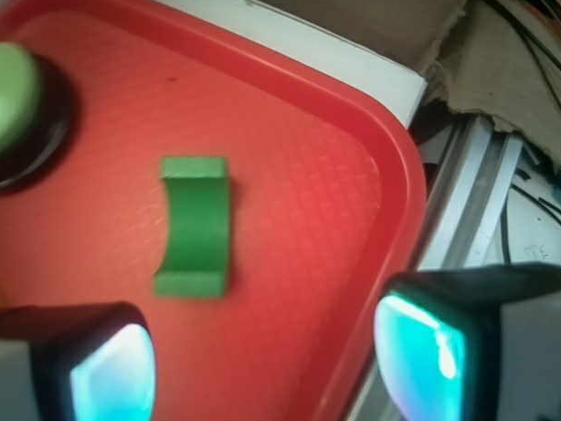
Find the distance between the spot at pixel (212, 405) and the camera. No need to be exact. 5 inches
What's the camera's distance to the spot at pixel (360, 382)? No need to be exact. 5 inches
Camera-to-spot at pixel (507, 101) range? No need to be exact. 6 inches
How far does the spot at pixel (234, 204) lie from the point of view of this shot? No need to be exact. 6 inches
What's the 3D distance the spot at pixel (507, 101) to the spot at pixel (360, 382)? No need to be exact. 7 inches
